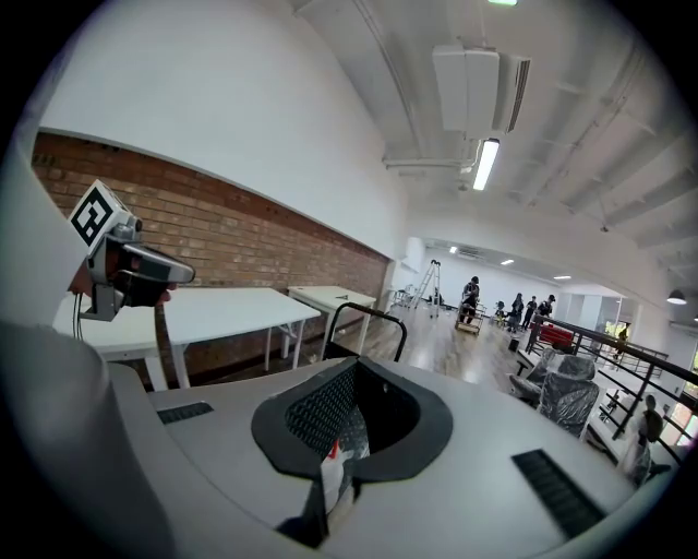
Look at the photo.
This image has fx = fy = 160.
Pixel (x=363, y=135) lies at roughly 1.65 m from the camera.
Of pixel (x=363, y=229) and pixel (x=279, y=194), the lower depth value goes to pixel (x=279, y=194).
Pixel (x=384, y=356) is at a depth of 2.07 m.
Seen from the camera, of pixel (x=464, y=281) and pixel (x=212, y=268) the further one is pixel (x=464, y=281).
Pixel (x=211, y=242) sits 0.83 m from the camera.
